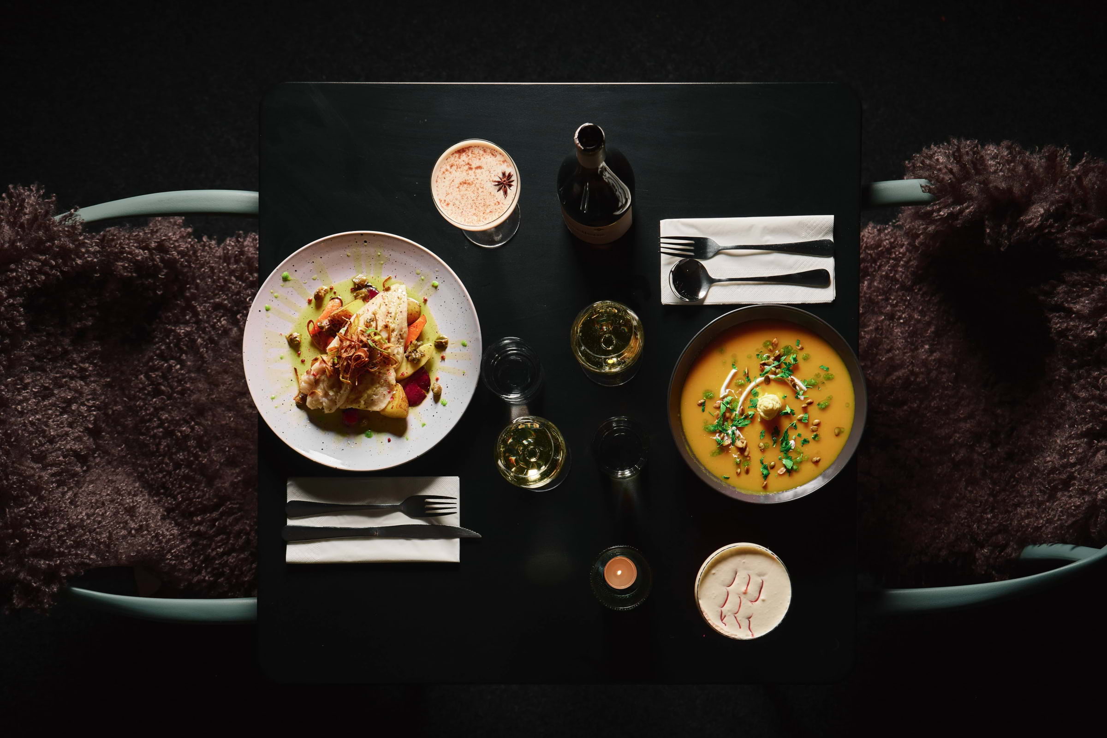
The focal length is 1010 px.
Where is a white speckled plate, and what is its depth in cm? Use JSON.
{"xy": [291, 304], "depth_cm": 121.5}
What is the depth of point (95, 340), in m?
1.348
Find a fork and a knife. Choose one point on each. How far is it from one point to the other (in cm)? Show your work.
Fork: pixel (712, 247), depth ≈ 120.6 cm
Knife: pixel (377, 532), depth ≈ 121.8 cm
Gap across the image ≈ 53.0 cm
Depth gap = 121.8 - 120.6 = 1.2 cm
Straight-line distance = sqrt(gap across the image^2 + depth gap^2) = sqrt(53.0^2 + 1.2^2) = 53.0 cm
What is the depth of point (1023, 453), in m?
1.347
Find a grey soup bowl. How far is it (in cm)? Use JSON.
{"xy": [757, 317], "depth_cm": 117.7}
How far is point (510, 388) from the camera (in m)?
1.217
